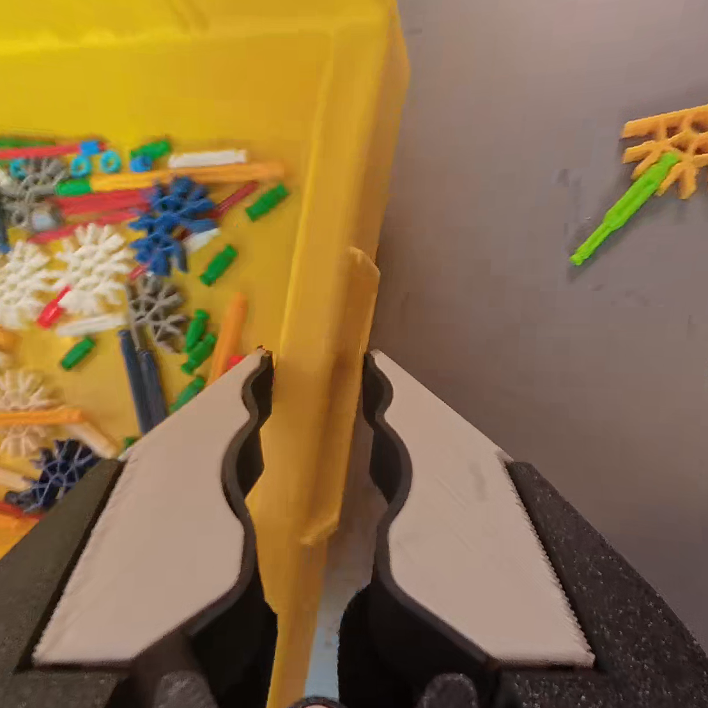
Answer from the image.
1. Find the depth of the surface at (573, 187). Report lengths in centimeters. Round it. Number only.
17
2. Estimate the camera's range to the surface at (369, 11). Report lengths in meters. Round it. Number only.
0.14
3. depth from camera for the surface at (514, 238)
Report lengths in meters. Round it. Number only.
0.17
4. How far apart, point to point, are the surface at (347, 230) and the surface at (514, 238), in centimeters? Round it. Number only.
6
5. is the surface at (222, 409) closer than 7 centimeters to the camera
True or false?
False.
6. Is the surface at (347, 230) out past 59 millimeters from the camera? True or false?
True.
